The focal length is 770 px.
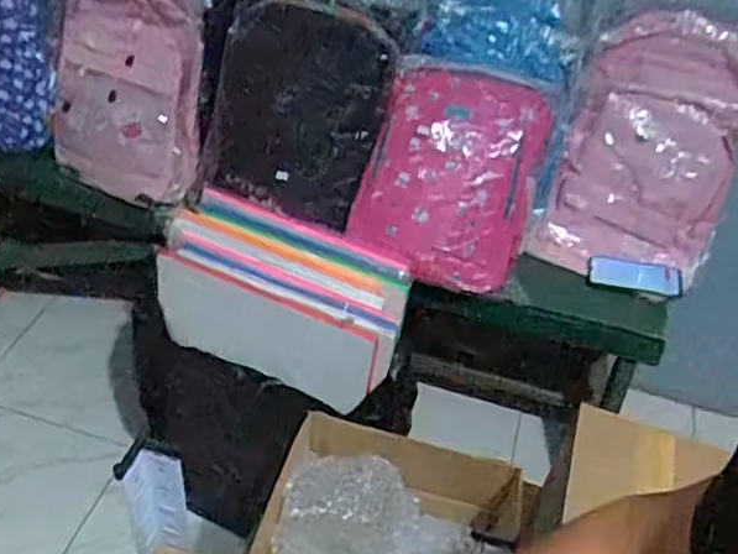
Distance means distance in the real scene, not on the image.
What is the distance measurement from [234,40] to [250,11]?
0.102 m

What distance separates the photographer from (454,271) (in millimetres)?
1276

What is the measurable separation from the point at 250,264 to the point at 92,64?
0.450 metres

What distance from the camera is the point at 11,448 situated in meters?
1.546

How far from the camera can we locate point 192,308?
3.987ft

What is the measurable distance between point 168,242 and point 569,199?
70.4 centimetres

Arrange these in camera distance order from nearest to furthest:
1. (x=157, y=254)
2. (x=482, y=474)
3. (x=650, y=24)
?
(x=482, y=474) → (x=157, y=254) → (x=650, y=24)

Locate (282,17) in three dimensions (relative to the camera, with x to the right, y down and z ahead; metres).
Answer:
(-0.149, -0.445, 1.321)

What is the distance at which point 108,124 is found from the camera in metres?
1.330

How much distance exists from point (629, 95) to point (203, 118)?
0.744 metres

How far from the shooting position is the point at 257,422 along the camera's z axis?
1.316 meters

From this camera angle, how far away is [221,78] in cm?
131.0

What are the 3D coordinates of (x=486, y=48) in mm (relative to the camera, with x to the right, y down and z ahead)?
(201, -390, 1319)

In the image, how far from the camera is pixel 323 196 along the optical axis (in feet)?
4.604

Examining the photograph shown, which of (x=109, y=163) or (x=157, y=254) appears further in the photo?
(x=109, y=163)

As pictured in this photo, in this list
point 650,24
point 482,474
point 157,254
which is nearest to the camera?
point 482,474

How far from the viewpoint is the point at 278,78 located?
1279mm

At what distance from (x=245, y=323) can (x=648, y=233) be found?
74.0 centimetres

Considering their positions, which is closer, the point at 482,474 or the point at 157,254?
the point at 482,474

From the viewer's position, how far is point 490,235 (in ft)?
4.316

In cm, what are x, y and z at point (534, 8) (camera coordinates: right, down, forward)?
(28.3, -46.0, 132.0)

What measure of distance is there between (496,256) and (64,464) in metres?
0.956

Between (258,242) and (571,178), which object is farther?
(571,178)
